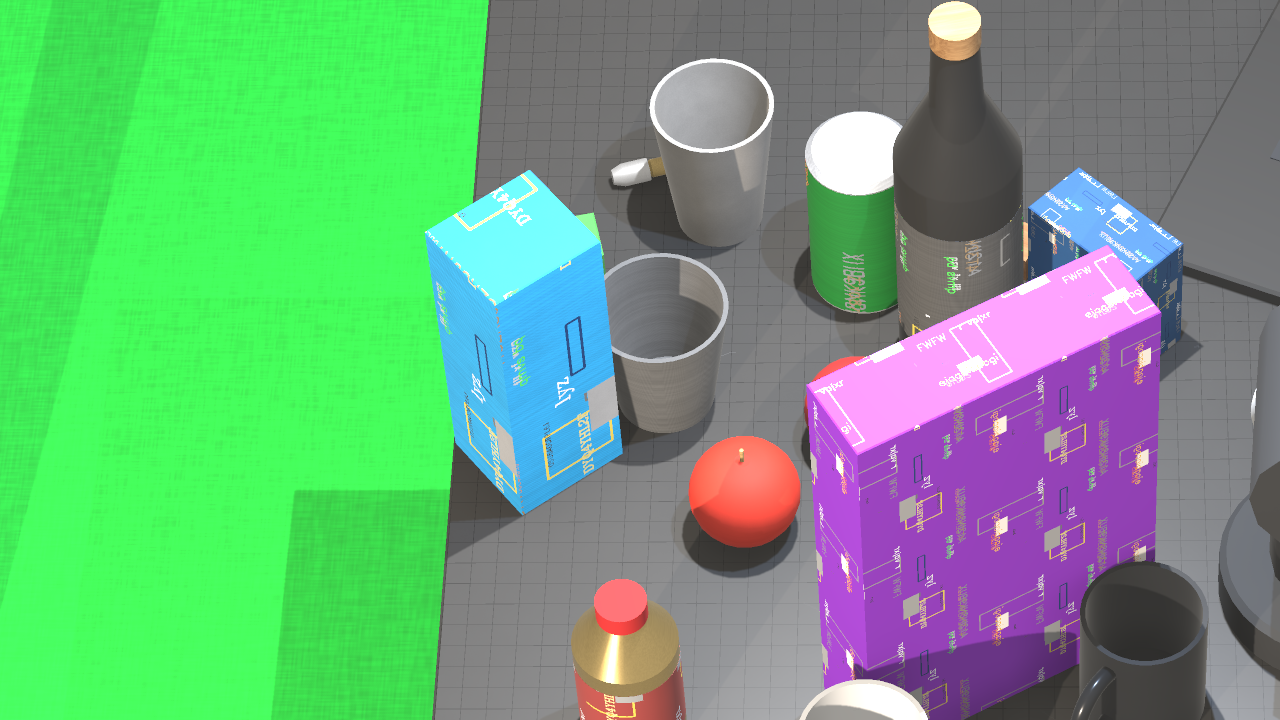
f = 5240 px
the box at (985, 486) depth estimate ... 2.88 m.
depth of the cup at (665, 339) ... 3.21 m.
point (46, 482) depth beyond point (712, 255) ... 0.91 m.
